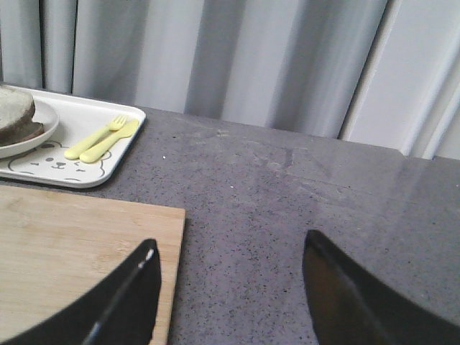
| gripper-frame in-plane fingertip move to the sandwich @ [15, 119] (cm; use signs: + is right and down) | [-27.4, 3.4] |
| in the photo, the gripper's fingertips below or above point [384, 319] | above |
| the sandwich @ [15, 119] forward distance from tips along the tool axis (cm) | 34.2 |
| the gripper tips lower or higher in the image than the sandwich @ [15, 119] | lower |
